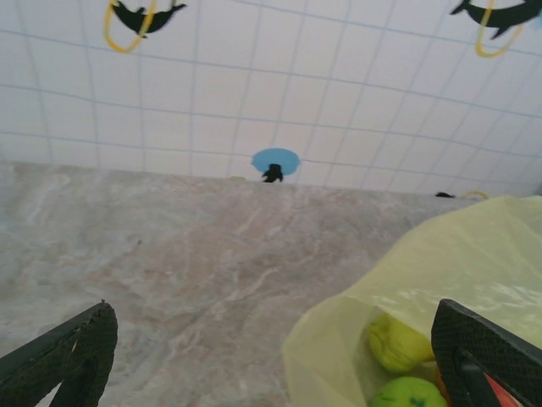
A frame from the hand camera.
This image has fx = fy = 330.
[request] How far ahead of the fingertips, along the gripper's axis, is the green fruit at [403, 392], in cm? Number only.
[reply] 12.1
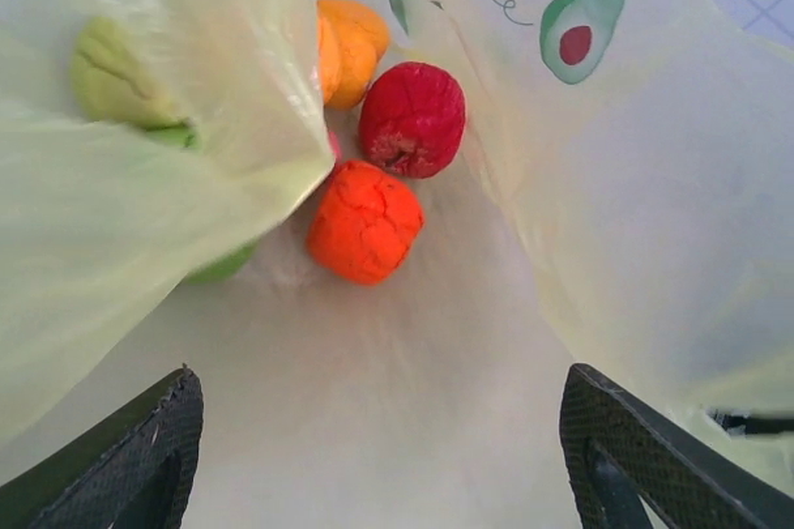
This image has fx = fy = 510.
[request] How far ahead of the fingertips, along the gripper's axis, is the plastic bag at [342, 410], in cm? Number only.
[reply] 10.5
